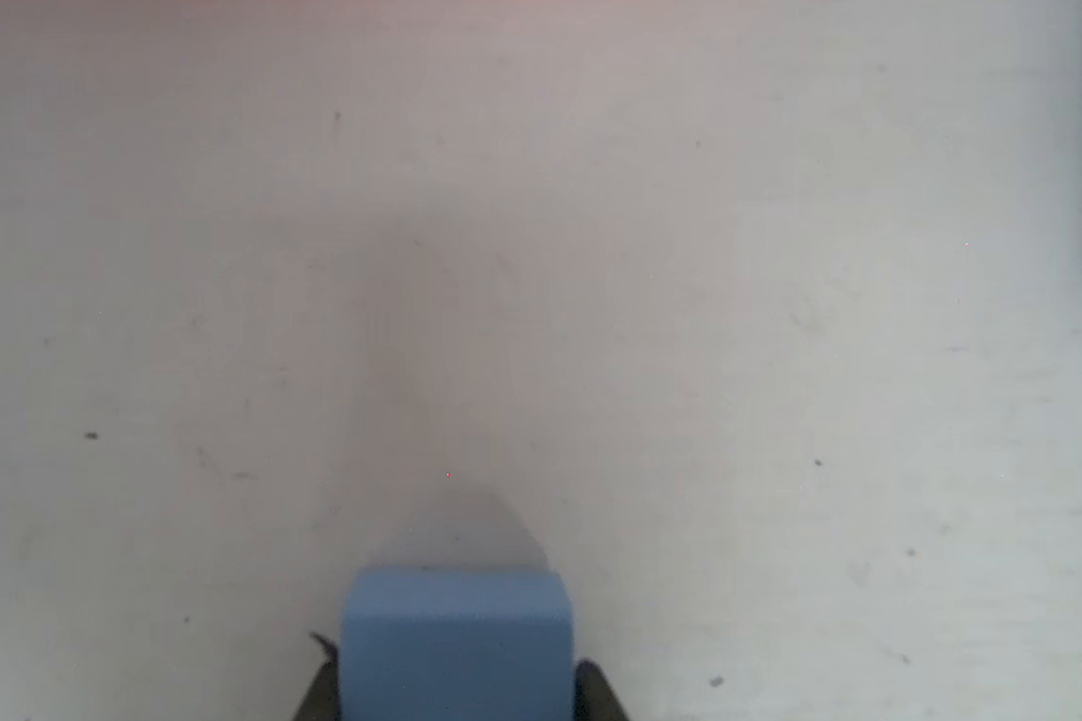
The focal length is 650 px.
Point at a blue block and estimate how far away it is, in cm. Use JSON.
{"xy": [455, 667], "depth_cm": 8.2}
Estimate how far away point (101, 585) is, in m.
0.10
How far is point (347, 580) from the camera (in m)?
0.10
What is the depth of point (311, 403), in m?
0.10
